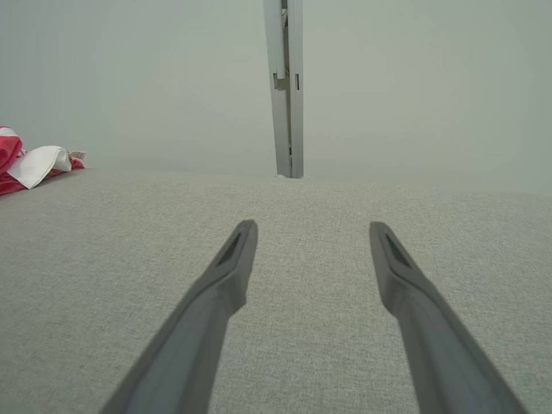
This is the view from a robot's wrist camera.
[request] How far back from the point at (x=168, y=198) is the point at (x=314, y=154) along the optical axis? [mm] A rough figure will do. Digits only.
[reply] 333
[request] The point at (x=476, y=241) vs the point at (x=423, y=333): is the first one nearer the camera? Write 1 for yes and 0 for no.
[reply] 0
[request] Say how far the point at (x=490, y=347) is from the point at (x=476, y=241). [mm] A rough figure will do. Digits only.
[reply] 140
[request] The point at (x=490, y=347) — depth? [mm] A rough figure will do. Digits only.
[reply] 194
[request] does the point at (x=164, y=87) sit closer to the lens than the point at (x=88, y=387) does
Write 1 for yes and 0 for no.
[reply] 0
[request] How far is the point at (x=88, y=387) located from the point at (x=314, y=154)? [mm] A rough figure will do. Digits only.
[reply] 657
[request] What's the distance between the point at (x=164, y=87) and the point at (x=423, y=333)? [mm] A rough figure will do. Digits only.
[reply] 833
